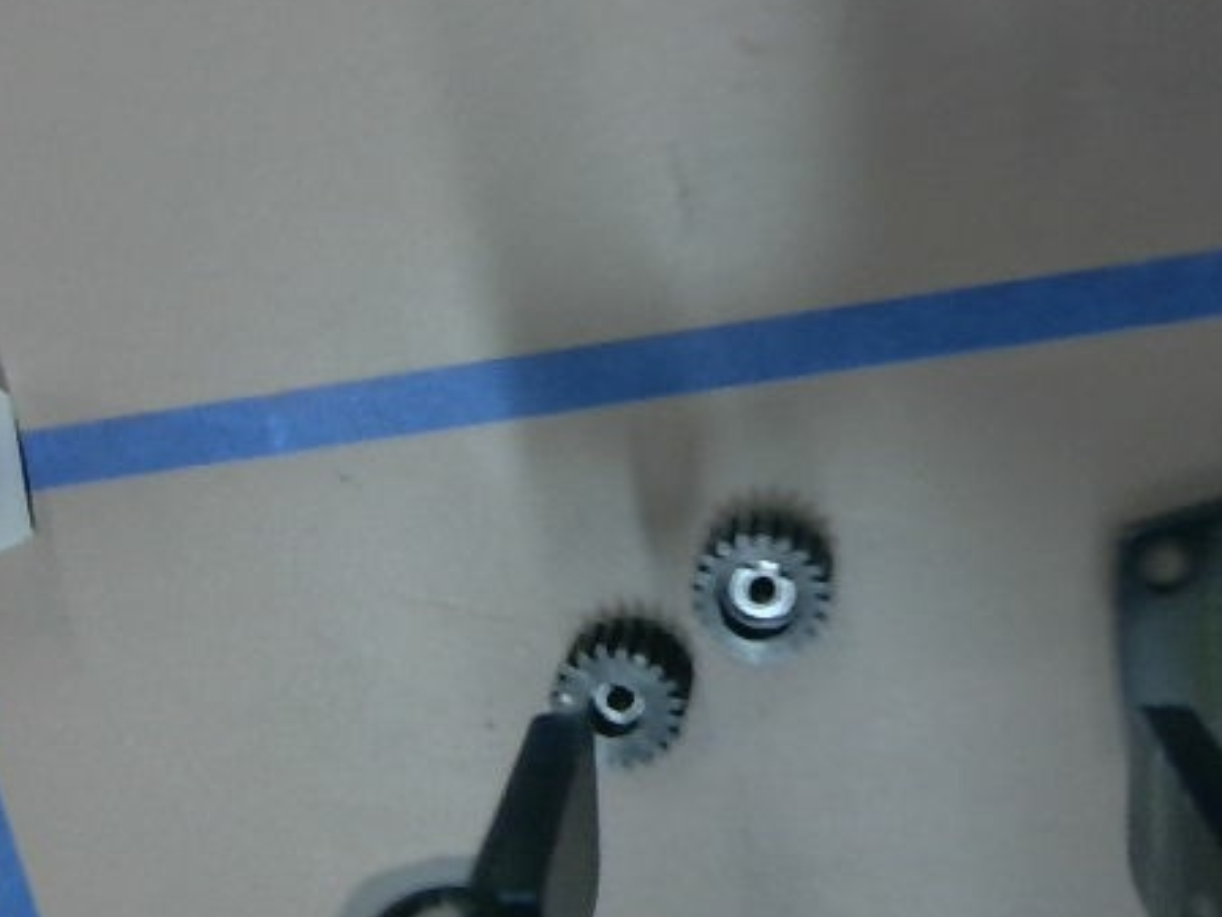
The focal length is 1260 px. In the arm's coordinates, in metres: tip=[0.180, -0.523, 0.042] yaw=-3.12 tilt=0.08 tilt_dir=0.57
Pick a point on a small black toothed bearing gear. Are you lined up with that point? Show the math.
Small black toothed bearing gear: at (763, 575)
Going straight down, the gripper lands at: (859, 634)
Error right in the picture ~ -0.015 m
Error up in the picture ~ 0.011 m
Picture right, in the arm's axes = (cos(yaw), sin(yaw)) = (cos(-3.12), sin(-3.12)) = (-1.000, -0.022)
Picture up, in the arm's axes = (-sin(yaw), cos(yaw)) = (0.022, -1.000)
Move = error right * picture right + error up * picture up = -0.015 * (-1.000, -0.022) + 0.011 * (0.022, -1.000) = (0.015, -0.011) m
Target = tip + move = (0.180, -0.523) + (0.015, -0.011) = (0.195, -0.534) m
Distance to move = sqrt(0.015**2 + (-0.011)**2) = 0.019 m
Lined up (within 0.02 m)? 0.019 < 0.02, so yes
